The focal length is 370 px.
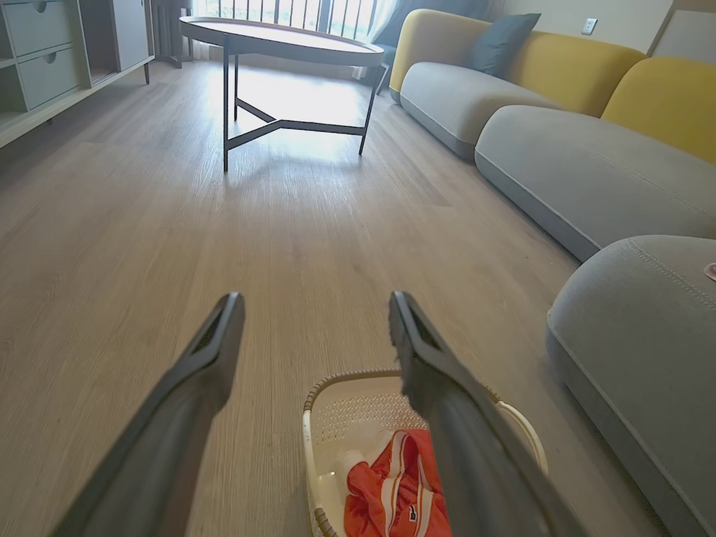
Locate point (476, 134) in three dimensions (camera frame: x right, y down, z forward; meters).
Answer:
(0.599, -0.681, 1.890)

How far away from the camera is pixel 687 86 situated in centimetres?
147.9

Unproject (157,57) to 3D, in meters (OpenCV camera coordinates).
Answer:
(-1.690, -1.785, 2.887)

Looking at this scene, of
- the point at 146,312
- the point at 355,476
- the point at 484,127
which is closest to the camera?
the point at 355,476

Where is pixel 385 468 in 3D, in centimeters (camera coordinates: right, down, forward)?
(3.9, 29.2, 54.8)

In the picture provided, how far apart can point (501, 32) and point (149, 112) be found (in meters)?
2.294

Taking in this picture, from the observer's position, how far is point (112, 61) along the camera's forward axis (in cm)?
161.2

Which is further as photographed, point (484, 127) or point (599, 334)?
point (484, 127)

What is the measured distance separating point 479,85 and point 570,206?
106.1cm

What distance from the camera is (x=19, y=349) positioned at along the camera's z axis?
62.8 cm

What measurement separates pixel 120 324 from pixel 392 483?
0.600 m

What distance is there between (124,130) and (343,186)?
1028mm

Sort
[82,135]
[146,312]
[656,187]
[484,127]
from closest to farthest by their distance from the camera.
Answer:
1. [146,312]
2. [656,187]
3. [82,135]
4. [484,127]

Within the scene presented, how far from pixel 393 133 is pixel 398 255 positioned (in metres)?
1.328

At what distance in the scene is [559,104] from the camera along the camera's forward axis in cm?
194.5

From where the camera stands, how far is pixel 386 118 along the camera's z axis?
2451 mm

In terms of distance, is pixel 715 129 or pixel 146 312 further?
pixel 715 129

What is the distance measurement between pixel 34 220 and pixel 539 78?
8.387 ft

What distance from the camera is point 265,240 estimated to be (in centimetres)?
105.5

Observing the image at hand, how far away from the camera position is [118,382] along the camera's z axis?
2.041 feet

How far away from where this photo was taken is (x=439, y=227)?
1.324 metres

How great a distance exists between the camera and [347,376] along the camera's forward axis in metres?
0.534

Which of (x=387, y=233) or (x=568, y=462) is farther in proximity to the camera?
(x=387, y=233)
